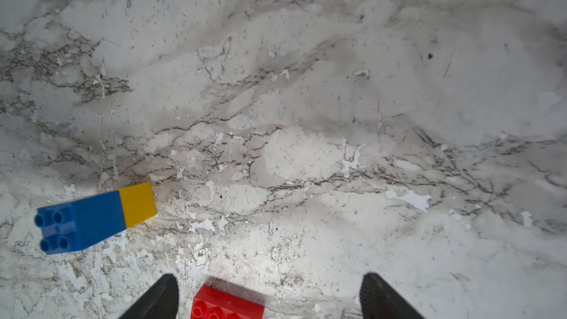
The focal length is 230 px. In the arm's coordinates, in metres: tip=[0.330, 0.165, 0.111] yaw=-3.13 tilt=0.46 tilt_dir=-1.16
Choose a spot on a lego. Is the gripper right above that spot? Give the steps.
Lego: at (225, 317)
Spot straight below the gripper: (287, 215)
Offset right in the image ≈ -0.053 m
Offset up in the image ≈ -0.084 m
Image right, in the arm's axes = (cos(yaw), sin(yaw)) = (cos(-3.13), sin(-3.13)) = (-1.000, -0.012)
Image up, in the arm's axes = (-sin(yaw), cos(yaw)) = (0.012, -1.000)
Move = offset right × image right + offset up × image up = -0.053 × (-1.000, -0.012) + (-0.084) × (0.012, -1.000) = (0.052, 0.085) m
Goal = tip + move = (0.330, 0.165) + (0.052, 0.085) = (0.382, 0.250) m
Length of the move = √(0.052² + 0.085²) = 0.100 m
Lined up (within 0.02 m)? 0.100 ≥ 0.02, so no
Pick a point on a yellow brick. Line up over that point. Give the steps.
Yellow brick: at (138, 199)
Spot straight below the gripper: (287, 215)
Offset right in the image ≈ -0.134 m
Offset up in the image ≈ 0.013 m
Image right, in the arm's axes = (cos(yaw), sin(yaw)) = (cos(-3.13), sin(-3.13)) = (-1.000, -0.012)
Image up, in the arm's axes = (-sin(yaw), cos(yaw)) = (0.012, -1.000)
Move = offset right × image right + offset up × image up = -0.134 × (-1.000, -0.012) + 0.013 × (0.012, -1.000) = (0.134, -0.011) m
Goal = tip + move = (0.330, 0.165) + (0.134, -0.011) = (0.464, 0.154) m
Length of the move = √(0.134² + (-0.011)²) = 0.134 m
Lined up before moving (within 0.02 m)? 0.134 ≥ 0.02, so no
